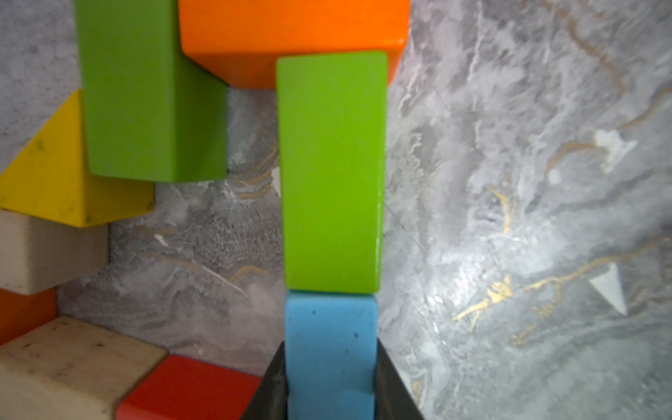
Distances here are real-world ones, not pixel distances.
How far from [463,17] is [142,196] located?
13.1 centimetres

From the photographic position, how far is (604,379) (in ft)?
0.302

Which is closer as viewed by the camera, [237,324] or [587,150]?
[587,150]

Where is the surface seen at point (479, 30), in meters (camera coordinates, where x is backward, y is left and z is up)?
(-0.077, -0.049, 0.056)

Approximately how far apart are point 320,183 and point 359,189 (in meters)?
0.011

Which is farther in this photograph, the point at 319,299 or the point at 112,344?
the point at 112,344

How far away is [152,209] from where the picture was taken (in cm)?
10.0

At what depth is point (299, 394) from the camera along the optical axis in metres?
0.074

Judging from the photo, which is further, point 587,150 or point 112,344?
point 112,344

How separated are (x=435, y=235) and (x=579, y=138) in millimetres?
55

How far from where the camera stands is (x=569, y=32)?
0.074 metres

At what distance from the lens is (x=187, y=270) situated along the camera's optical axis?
0.338 ft

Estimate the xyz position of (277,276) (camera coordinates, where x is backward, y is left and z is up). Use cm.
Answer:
(-9.9, 2.2, -2.4)

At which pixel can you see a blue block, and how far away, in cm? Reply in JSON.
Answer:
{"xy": [328, 328], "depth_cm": 7.1}

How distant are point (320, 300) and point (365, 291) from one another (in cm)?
1.3

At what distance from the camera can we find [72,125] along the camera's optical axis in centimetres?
7.0

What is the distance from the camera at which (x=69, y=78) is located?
0.094 metres

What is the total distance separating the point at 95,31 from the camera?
6.3 centimetres
